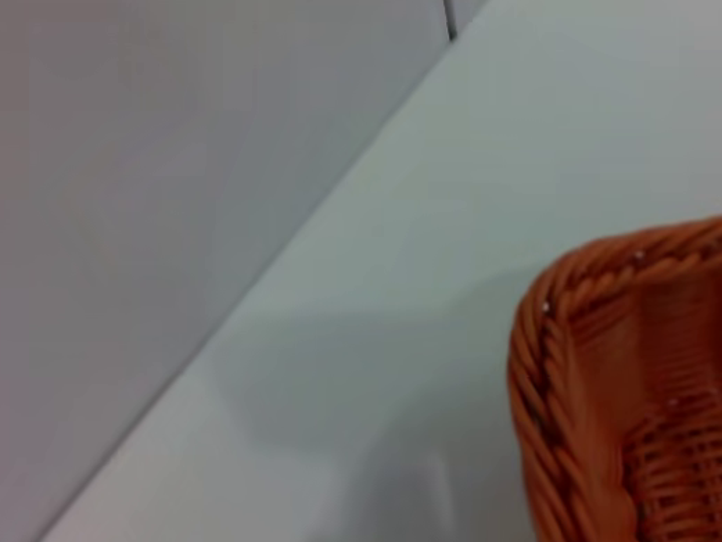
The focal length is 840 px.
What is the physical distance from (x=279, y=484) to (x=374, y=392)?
0.165 feet

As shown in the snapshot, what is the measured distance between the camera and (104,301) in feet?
1.00

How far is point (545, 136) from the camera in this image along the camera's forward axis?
0.35 metres

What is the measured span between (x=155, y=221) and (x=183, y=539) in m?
0.12

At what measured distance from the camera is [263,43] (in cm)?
29.0

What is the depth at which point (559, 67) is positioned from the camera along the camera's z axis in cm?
35.9

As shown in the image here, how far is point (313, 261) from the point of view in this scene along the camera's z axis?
35.7 cm

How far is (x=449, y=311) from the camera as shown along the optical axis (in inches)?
13.04

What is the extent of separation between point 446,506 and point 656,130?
0.17 meters

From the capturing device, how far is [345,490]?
31.7 centimetres

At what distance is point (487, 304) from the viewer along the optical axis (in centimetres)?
32.9

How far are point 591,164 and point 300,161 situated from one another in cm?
11.8

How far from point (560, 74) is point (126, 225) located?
19.0 cm

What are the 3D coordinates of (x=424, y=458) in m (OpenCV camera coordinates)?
(0.024, 0.070, 0.314)

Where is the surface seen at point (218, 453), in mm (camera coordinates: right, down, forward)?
(-56, 72, 336)

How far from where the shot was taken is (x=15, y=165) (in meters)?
0.24

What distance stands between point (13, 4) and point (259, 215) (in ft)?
0.49

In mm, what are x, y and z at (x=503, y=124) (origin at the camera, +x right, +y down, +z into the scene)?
(60, -62, 357)
